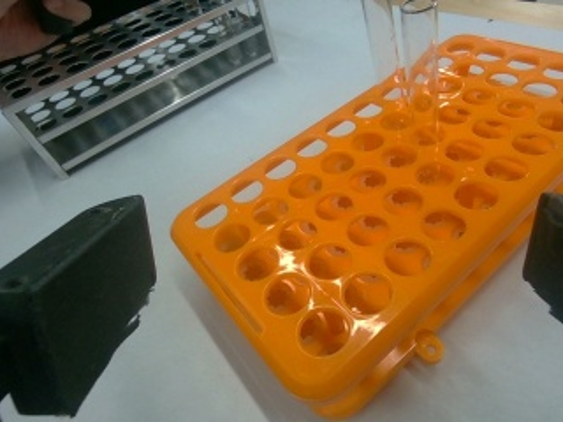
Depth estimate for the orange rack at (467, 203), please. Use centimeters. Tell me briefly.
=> From the viewpoint of this photo, the orange rack at (467, 203) is 16.9 centimeters away.
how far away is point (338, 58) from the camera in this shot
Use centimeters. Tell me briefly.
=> The camera sees point (338, 58) at a depth of 38.6 centimeters.
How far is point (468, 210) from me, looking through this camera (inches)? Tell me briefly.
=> Measured from the camera, point (468, 210) is 6.2 inches away.
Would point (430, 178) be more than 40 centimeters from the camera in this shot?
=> No
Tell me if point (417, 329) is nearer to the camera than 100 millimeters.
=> No
